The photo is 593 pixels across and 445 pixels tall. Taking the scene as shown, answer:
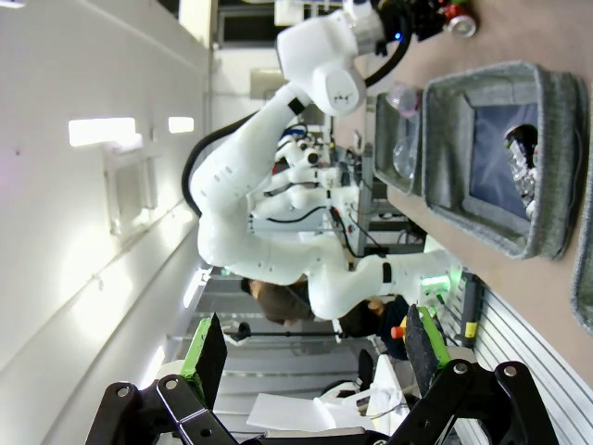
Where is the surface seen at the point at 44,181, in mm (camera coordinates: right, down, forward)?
(-1519, -292, 1663)

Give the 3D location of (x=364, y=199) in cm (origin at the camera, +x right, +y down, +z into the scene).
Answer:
(37.7, -15.8, 180.2)

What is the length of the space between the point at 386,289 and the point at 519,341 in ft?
1.284

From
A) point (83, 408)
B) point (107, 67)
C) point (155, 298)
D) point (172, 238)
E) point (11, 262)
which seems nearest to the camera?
point (11, 262)

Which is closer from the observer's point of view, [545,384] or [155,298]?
[545,384]

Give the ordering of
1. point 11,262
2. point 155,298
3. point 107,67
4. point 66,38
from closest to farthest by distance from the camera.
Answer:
point 11,262, point 66,38, point 107,67, point 155,298

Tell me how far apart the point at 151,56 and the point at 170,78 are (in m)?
0.580

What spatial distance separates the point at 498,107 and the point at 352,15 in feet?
0.875

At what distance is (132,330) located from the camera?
2.784 metres

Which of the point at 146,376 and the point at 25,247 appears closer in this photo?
the point at 25,247

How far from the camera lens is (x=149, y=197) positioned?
3163 mm

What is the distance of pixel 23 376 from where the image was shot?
4.450ft

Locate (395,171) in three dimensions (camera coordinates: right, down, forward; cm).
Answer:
(27.3, -15.5, 89.1)

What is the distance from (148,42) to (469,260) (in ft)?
11.738

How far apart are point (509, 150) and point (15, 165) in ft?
6.886

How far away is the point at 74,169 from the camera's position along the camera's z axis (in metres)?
1.976

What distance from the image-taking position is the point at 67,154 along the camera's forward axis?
188.1 centimetres

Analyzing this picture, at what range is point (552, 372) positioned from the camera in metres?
0.440

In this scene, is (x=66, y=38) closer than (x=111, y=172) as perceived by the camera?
Yes

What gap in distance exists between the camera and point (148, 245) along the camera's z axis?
10.140 ft

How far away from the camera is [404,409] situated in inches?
35.67

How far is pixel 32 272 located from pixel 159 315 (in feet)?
6.550

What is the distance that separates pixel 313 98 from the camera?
54.3 centimetres
